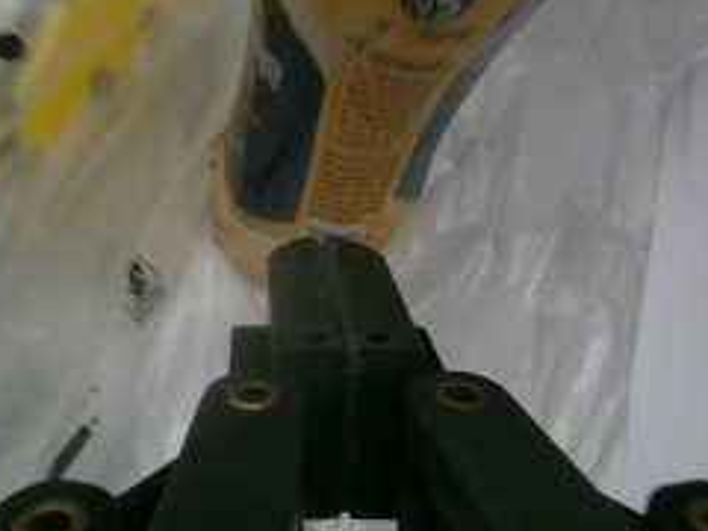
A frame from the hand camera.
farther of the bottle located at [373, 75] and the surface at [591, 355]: The surface at [591, 355]
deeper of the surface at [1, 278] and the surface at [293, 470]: The surface at [1, 278]
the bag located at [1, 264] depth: 18.0 centimetres
